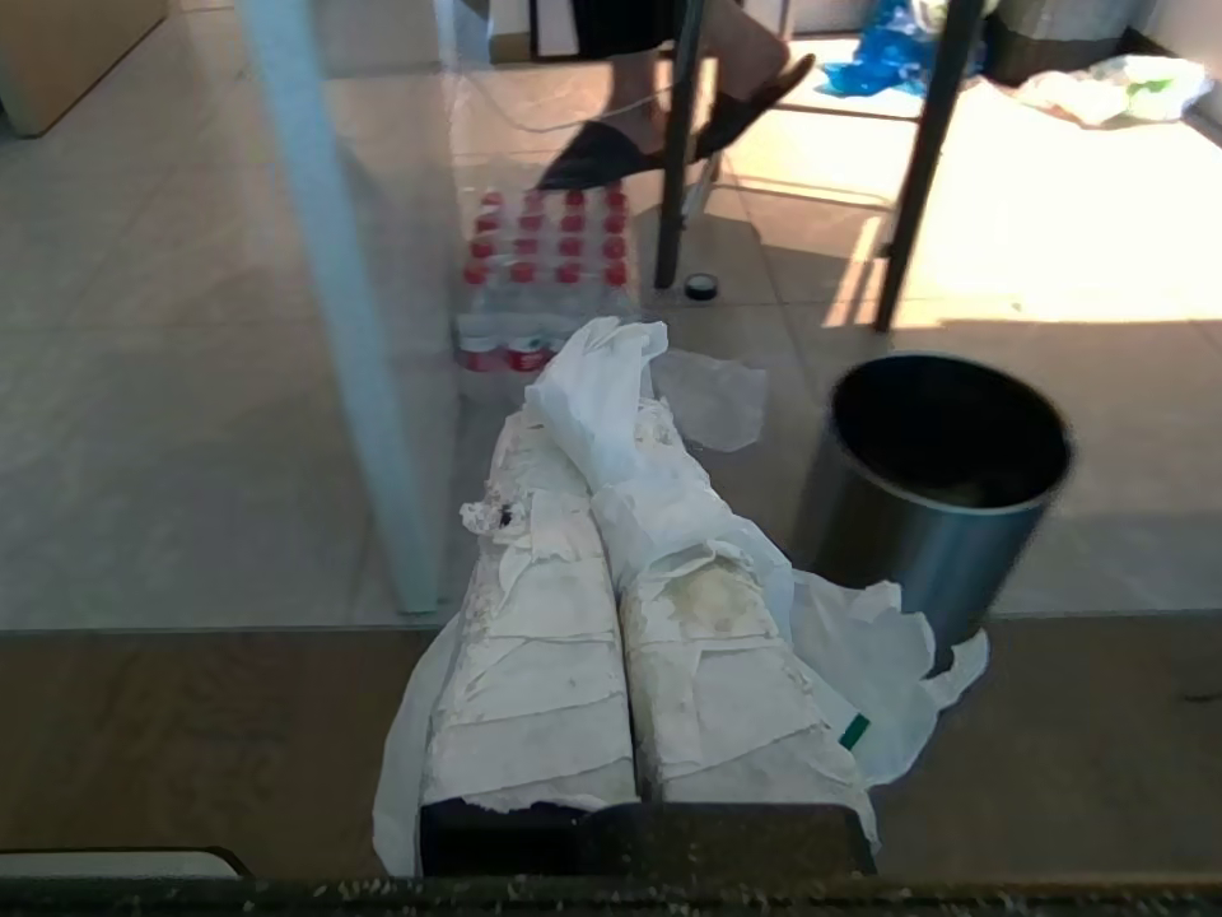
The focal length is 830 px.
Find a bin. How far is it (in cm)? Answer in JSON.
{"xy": [946, 447], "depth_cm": 79.4}
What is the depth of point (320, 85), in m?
0.541
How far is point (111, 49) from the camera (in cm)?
233.1
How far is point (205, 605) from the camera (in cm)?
97.4
